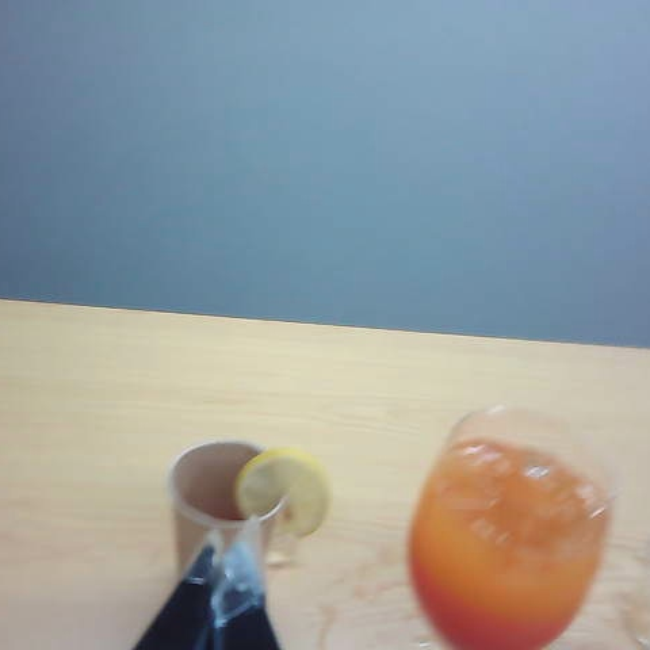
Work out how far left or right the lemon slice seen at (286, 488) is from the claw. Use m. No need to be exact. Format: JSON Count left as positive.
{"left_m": -0.01}

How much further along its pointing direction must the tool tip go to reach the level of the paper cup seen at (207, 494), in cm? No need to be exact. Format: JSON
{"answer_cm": 24}

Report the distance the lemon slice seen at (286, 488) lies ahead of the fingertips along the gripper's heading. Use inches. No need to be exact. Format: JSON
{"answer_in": 8}

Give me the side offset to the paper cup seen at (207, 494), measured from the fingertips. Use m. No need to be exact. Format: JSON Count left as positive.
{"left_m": 0.04}

